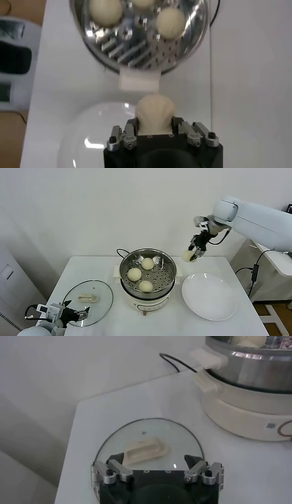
point [156, 413]/point [66, 420] farther from lens ... point [66, 420]
camera-to-point [253, 475] distance ... 306 mm
Euclidean distance point [277, 349] to point [28, 452] ... 946 mm
point [277, 349] vs point [28, 452] farther ... point [28, 452]
point [57, 404] depth ... 605 mm
range point [253, 475] to point [66, 420] ... 680 mm
